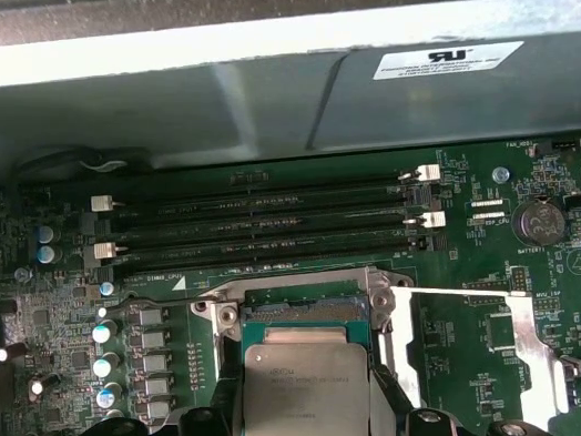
- How far does the surface at (267, 236) lie from the point of view of this shot?
[a] 889 millimeters [b] 425 millimeters [c] 203 millimeters [d] 1862 millimeters
- c
- What's the distance to the surface at (464, 361) from the camera position?
[a] 393 millimeters [b] 206 millimeters [c] 751 millimeters
- b
- Guess how far the surface at (491, 383) is from the lens.
[a] 307 millimeters [b] 206 millimeters
- b
- What's the distance to the surface at (276, 104) from the camera position?
[a] 63 millimeters [b] 34 millimeters [c] 119 millimeters
- c
- Tell me how far into the scene the surface at (75, 418) sits, measured from the camera.
[a] 27 millimeters [b] 103 millimeters [c] 201 millimeters [d] 53 millimeters
- c
- What depth does the camera see the surface at (102, 395) at?
[a] 288 millimeters [b] 193 millimeters [c] 429 millimeters [d] 639 millimeters
- b
- The surface at (21, 245) is how far from the camera?
[a] 137 millimeters [b] 92 millimeters [c] 203 millimeters
- c
- What's the distance between the surface at (276, 104) and the surface at (21, 245)?
[a] 29 millimeters [b] 89 millimeters [c] 155 millimeters [d] 51 millimeters
- c
